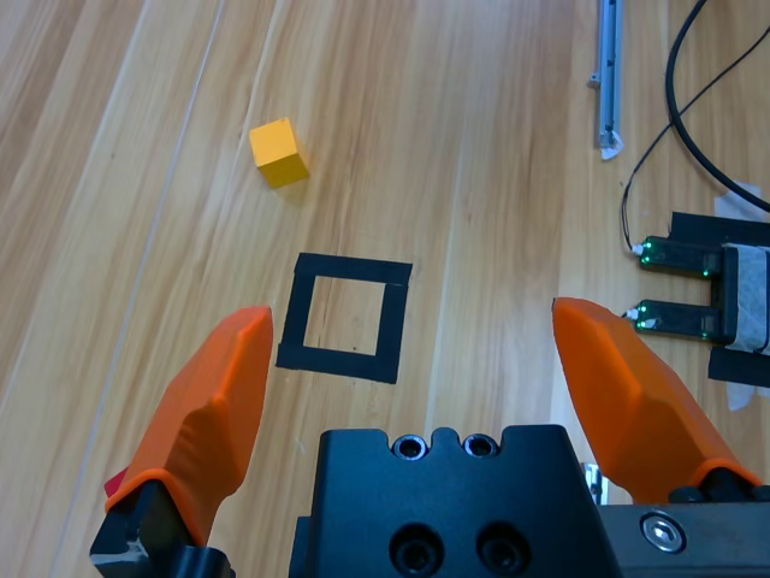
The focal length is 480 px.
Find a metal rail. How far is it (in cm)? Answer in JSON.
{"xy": [610, 75], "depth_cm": 40.9}
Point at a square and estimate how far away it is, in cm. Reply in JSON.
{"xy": [349, 270], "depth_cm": 41.0}
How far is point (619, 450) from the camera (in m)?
0.10
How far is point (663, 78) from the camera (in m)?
0.41
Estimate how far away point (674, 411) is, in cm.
8.8
